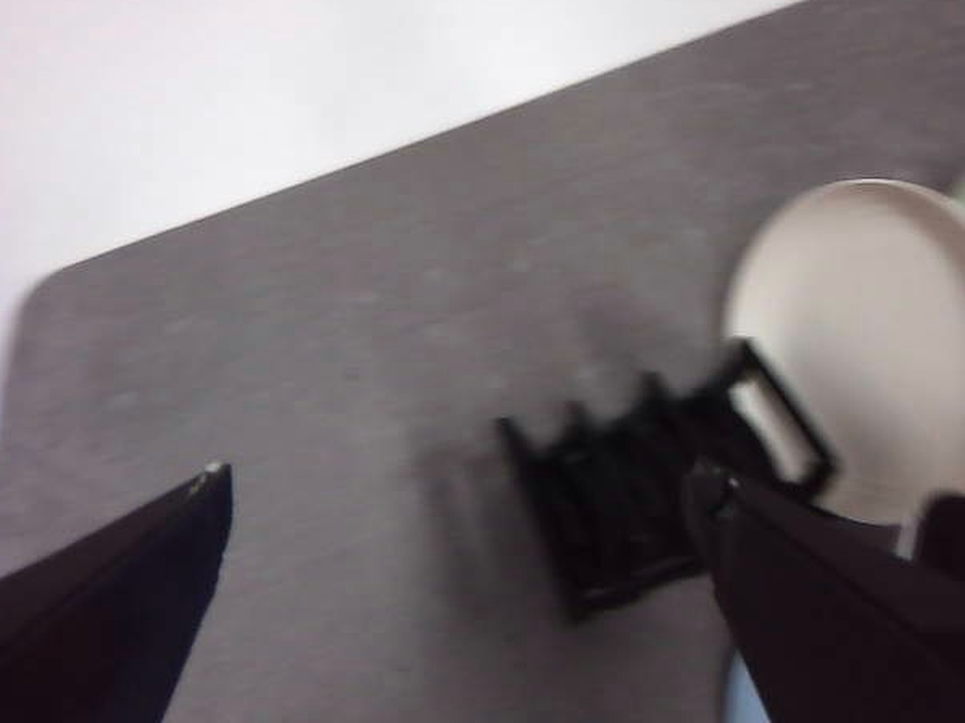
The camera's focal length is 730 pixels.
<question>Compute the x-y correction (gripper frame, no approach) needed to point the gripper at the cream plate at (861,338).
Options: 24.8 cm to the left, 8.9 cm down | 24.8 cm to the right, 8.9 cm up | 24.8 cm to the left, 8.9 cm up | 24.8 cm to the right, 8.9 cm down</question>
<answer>24.8 cm to the right, 8.9 cm down</answer>
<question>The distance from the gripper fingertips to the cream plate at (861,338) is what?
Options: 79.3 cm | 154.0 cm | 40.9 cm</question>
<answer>40.9 cm</answer>
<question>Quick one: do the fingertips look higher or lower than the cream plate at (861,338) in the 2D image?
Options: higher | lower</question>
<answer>lower</answer>
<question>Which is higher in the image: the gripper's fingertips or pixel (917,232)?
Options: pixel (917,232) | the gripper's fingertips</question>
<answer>pixel (917,232)</answer>
